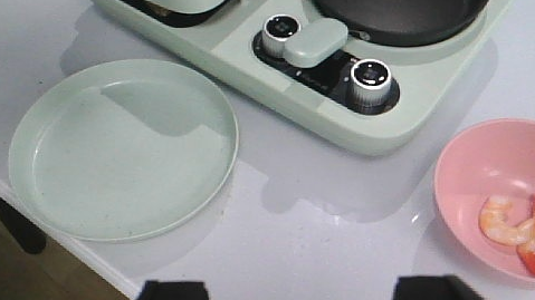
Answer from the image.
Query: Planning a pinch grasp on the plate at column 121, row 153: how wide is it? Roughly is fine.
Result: ~18 cm.
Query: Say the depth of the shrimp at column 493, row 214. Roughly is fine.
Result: ~43 cm.
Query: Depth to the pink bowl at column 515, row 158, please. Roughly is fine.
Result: ~43 cm.
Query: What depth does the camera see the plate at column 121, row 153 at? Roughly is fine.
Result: ~47 cm.
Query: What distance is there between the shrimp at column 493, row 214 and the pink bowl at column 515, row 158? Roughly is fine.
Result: ~5 cm.
